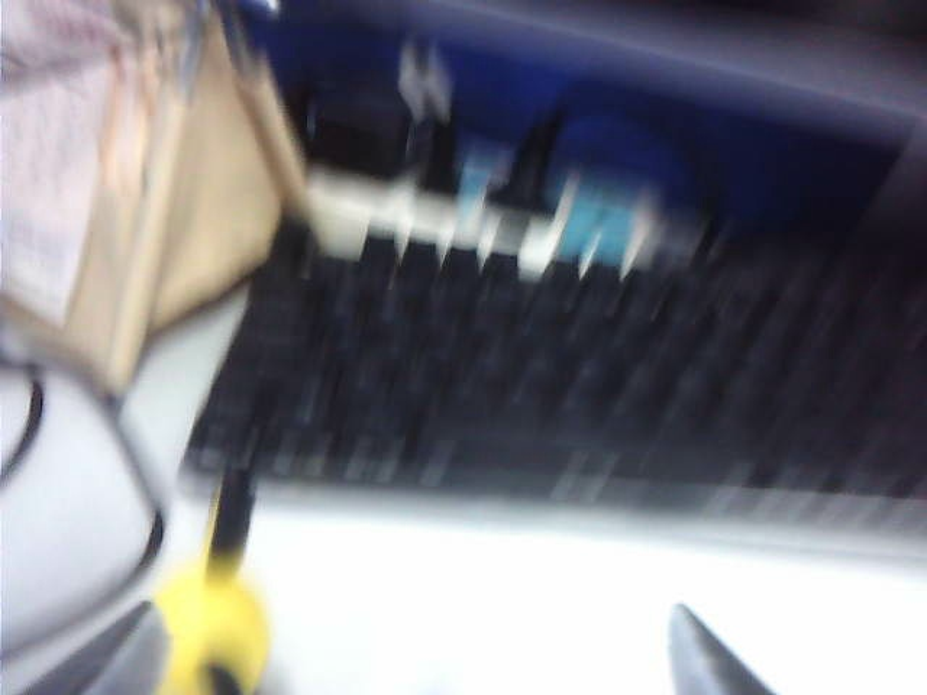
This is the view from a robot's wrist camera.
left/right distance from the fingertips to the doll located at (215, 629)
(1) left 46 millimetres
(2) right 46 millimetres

1

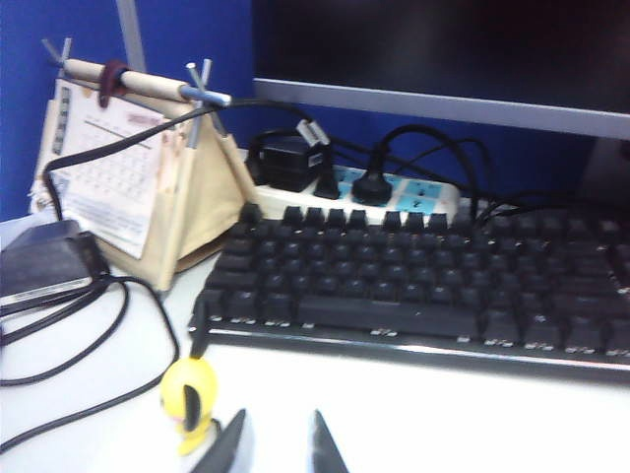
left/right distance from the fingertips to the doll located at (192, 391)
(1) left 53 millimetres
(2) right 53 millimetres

1

